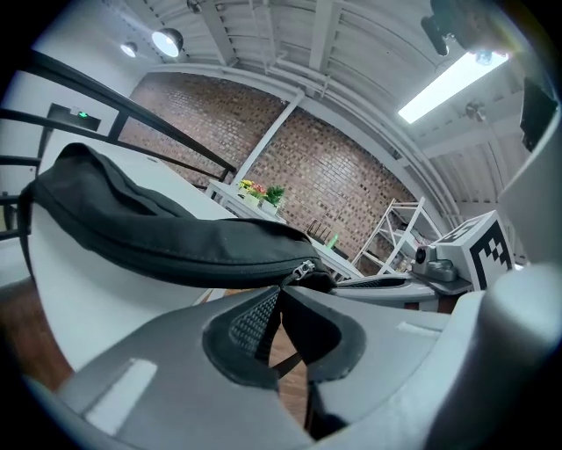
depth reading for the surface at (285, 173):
1.83 meters.
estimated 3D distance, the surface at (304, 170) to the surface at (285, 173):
0.27 meters.
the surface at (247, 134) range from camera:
1.79 meters.
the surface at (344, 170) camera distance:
1.77 meters.
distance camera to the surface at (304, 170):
1.81 meters.
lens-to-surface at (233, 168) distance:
1.76 meters.
